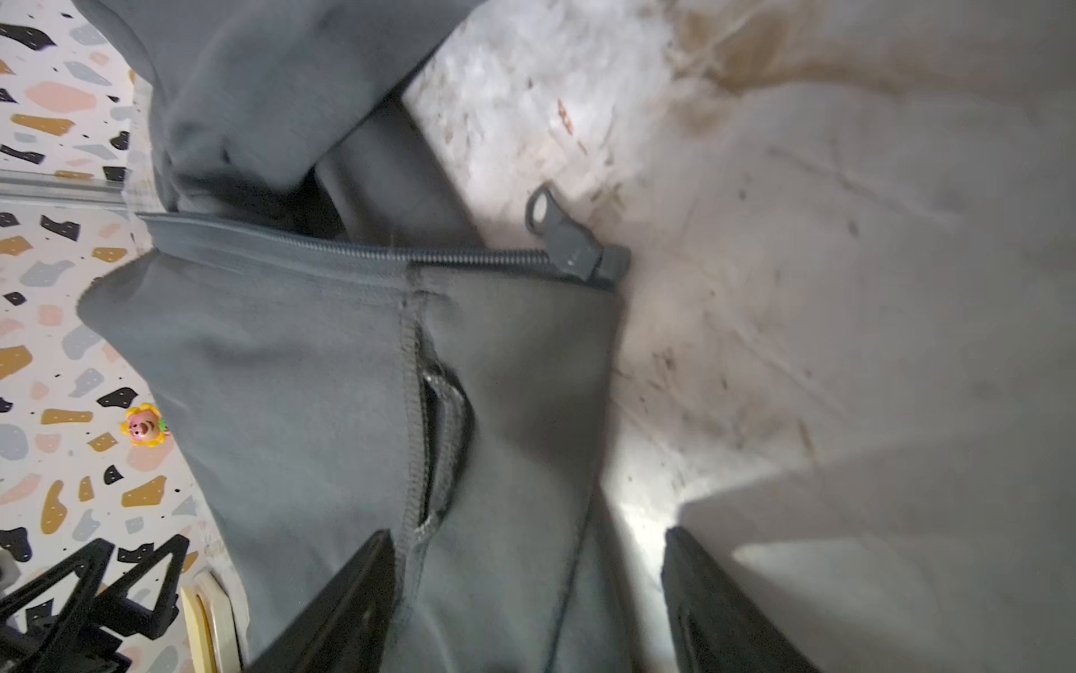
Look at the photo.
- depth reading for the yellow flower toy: 20 inches
